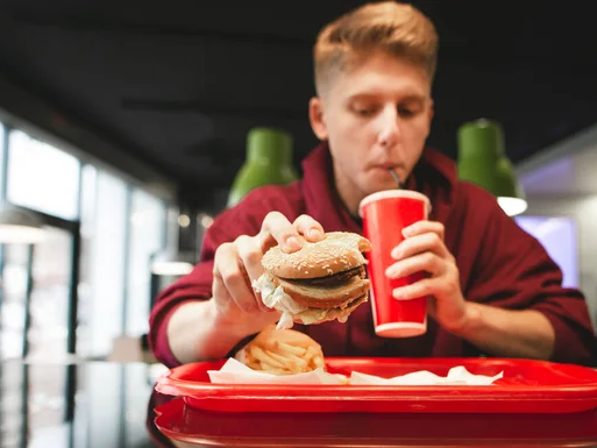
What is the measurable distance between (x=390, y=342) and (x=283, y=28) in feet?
13.6

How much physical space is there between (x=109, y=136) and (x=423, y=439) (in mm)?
8519

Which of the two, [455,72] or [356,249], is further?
[455,72]

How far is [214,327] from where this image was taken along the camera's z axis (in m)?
1.09

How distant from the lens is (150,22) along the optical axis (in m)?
4.91

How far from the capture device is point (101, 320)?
30.0 feet

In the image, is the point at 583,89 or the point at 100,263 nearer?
the point at 583,89

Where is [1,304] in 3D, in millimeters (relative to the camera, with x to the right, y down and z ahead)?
(-3256, 881, 6351)

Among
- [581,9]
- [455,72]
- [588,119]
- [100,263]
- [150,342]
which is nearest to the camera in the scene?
[150,342]

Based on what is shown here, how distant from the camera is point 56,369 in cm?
148

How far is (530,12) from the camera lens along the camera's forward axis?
4.57 meters

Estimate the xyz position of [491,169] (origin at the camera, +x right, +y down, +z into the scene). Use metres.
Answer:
(1.23, -0.35, 3.76)

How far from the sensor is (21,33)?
208 inches

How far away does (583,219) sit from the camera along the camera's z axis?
9.97 m

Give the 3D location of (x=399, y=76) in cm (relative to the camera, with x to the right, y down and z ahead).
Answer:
(22, -32, 127)

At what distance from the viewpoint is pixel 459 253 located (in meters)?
1.50

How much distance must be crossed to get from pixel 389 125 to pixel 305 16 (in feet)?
12.7

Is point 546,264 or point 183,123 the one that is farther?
point 183,123

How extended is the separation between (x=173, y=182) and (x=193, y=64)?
5.33 metres

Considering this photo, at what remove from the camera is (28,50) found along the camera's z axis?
224 inches

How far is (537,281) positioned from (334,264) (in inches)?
35.0

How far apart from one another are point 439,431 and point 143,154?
30.3 ft

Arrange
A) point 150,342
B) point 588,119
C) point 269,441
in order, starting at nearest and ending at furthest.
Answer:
point 269,441
point 150,342
point 588,119
